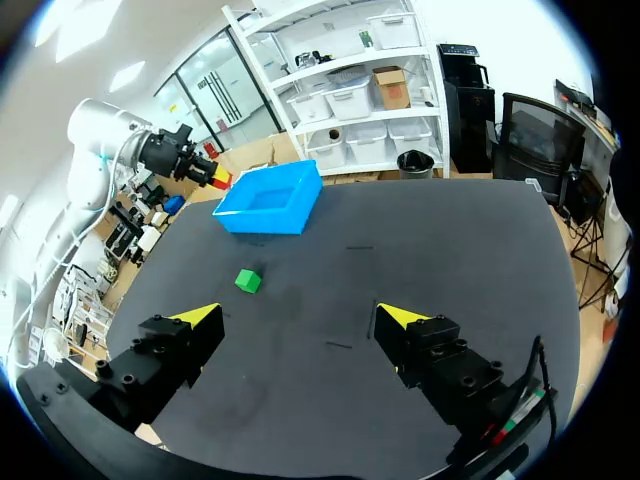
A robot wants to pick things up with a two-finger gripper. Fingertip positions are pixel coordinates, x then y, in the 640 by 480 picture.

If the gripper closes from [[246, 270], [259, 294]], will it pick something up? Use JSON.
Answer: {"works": true}

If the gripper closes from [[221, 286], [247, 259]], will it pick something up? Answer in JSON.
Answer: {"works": false, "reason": "misses"}

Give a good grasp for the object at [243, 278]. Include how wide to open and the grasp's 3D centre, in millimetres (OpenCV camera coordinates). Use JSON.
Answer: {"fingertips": [[236, 287], [266, 279]], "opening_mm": 68, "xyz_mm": [-104, 91, 368]}

